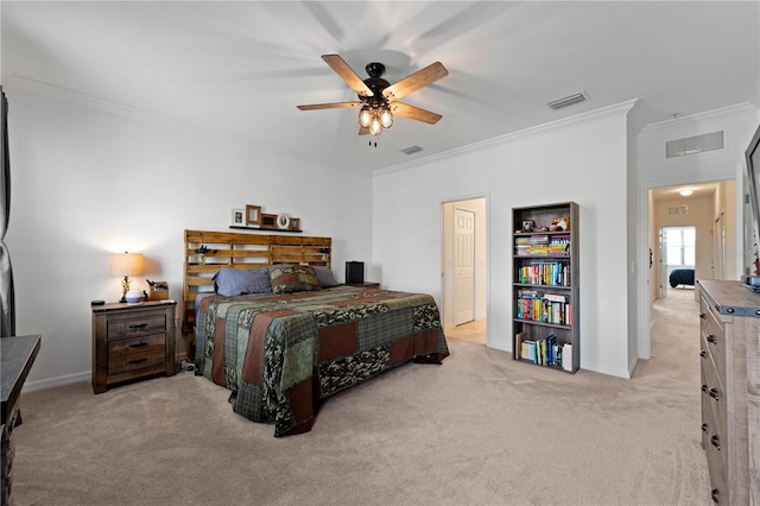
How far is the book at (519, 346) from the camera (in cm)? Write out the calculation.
Opposite edges: (520, 332), (517, 359)
Real size ≈ 31.1 cm
Apparent size = √((520 - 517)² + (359 - 332)²) = 27 px
Focal length ≈ 330 px
Distance from the camera = focal length · real size / apparent size = 330 · 31.1 / 27 = 380.1 cm
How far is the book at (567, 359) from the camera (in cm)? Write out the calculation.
Opposite edges: (566, 343), (567, 371)
Real size ≈ 28.7 cm
Apparent size = √((567 - 566)² + (371 - 343)²) = 28 px
Distance from the camera = focal length · real size / apparent size = 330 · 28.7 / 28 = 338.2 cm
